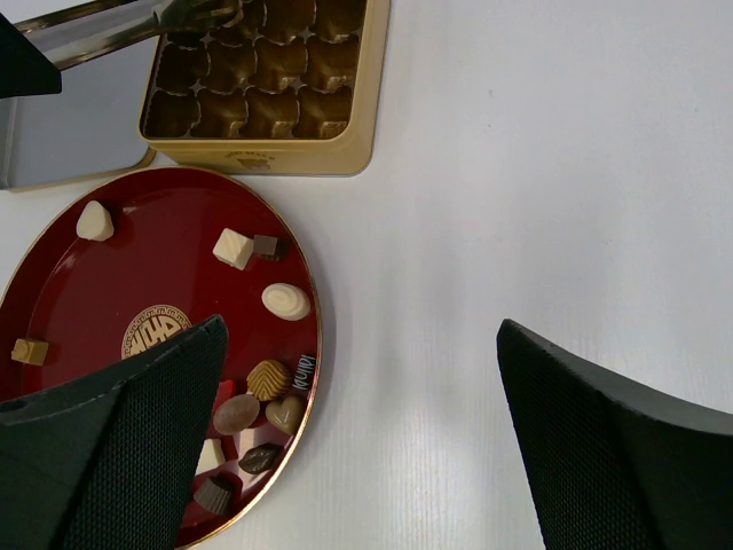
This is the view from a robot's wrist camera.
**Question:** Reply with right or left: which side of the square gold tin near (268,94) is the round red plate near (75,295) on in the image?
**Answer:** left

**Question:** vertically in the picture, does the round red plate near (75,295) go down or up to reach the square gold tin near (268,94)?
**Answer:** up

